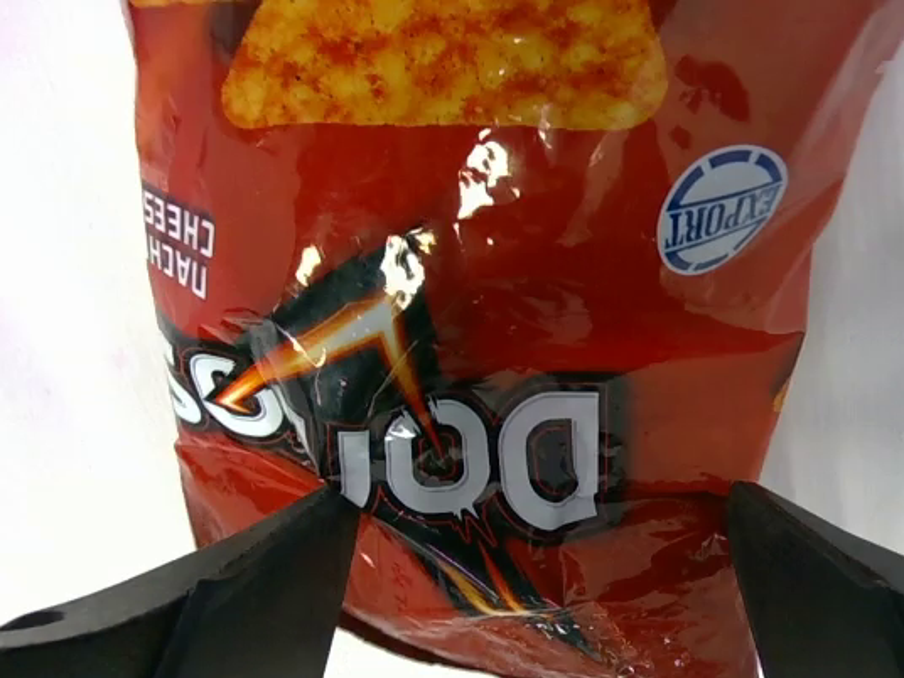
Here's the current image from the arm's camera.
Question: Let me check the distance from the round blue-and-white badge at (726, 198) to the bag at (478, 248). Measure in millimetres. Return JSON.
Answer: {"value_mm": 39}

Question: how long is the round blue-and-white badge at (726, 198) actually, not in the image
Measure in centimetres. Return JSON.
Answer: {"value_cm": 2.2}

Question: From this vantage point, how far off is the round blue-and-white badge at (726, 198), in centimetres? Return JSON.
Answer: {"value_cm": 10.1}

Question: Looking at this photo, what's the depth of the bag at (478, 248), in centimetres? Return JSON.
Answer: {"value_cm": 10.4}

